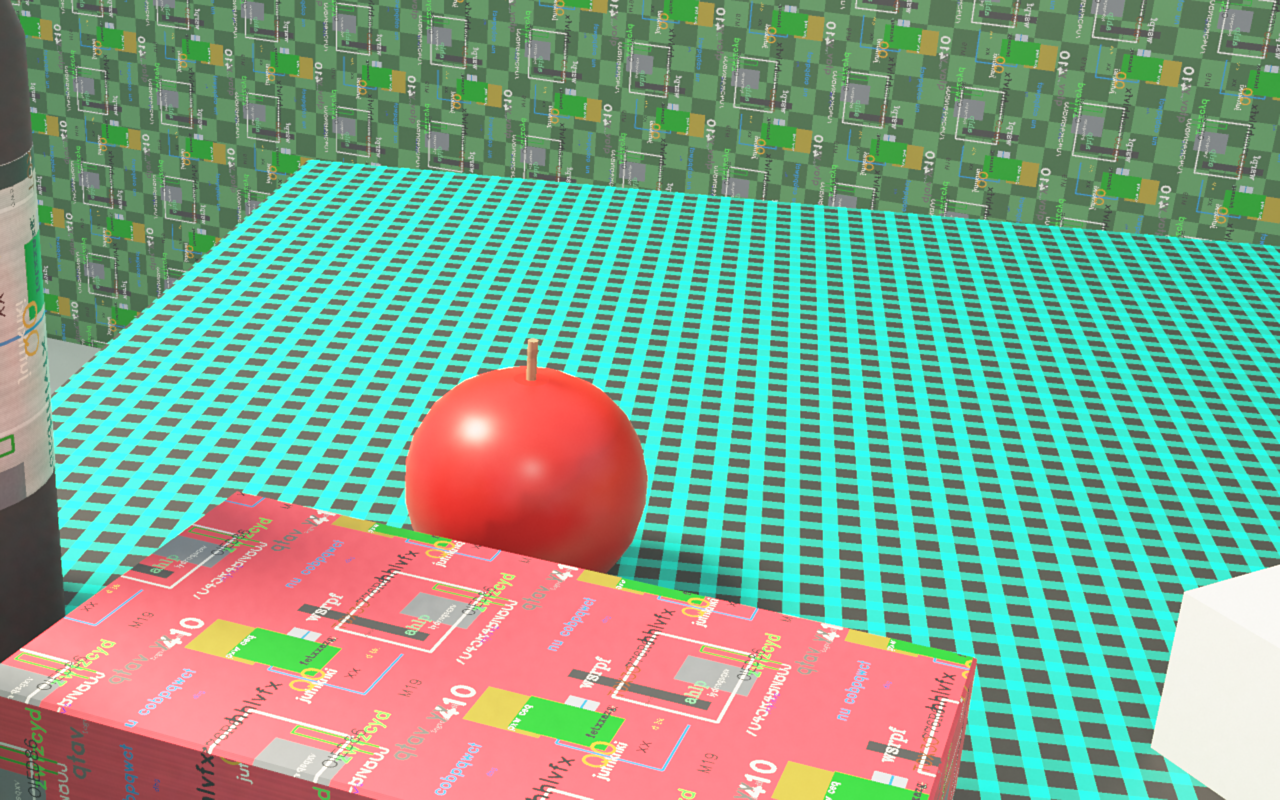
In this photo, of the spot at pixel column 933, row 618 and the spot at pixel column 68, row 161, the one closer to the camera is the spot at pixel column 933, row 618.
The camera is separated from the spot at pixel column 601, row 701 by 32 cm.
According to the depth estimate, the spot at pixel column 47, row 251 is 300 cm from the camera.
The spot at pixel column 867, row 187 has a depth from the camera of 247 cm.
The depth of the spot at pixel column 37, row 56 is 287 cm.
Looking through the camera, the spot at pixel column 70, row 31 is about 283 cm away.
